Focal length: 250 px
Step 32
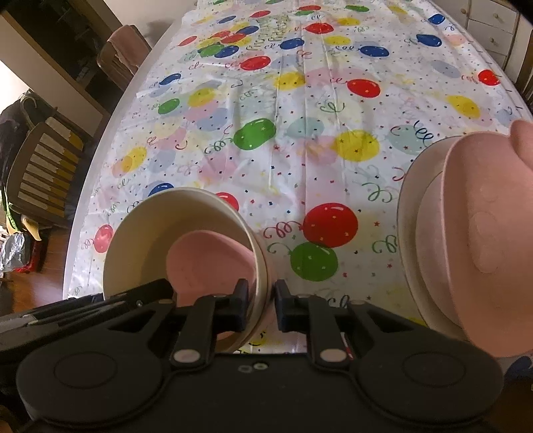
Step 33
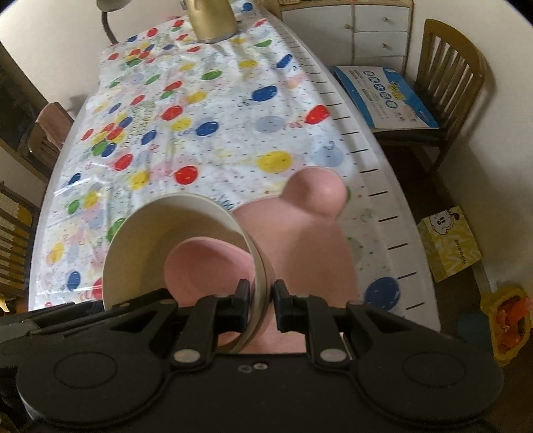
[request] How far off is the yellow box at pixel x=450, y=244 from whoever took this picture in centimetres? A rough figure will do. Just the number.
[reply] 83
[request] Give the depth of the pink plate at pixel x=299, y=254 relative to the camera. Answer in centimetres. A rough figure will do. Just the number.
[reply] 26
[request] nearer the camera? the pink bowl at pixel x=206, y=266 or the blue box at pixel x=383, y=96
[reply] pink bowl
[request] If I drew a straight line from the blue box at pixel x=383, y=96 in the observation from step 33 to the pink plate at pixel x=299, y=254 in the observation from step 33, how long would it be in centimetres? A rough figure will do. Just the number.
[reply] 84
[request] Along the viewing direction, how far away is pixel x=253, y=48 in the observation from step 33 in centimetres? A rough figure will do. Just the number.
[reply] 53
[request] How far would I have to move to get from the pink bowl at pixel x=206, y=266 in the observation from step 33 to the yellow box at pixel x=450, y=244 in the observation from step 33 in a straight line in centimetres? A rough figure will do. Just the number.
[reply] 106
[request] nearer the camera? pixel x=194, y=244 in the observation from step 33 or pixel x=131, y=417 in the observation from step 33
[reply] pixel x=131, y=417 in the observation from step 33
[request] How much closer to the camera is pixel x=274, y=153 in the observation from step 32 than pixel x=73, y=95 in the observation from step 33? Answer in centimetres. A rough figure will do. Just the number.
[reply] 68
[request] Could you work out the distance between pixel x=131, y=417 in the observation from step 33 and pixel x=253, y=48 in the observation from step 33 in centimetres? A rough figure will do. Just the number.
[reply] 72
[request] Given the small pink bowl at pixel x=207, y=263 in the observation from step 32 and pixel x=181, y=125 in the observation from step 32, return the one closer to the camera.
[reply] small pink bowl at pixel x=207, y=263 in the observation from step 32
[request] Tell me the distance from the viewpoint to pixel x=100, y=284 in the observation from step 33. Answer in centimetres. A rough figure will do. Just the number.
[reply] 34
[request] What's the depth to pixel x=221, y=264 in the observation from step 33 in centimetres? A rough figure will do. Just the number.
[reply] 17
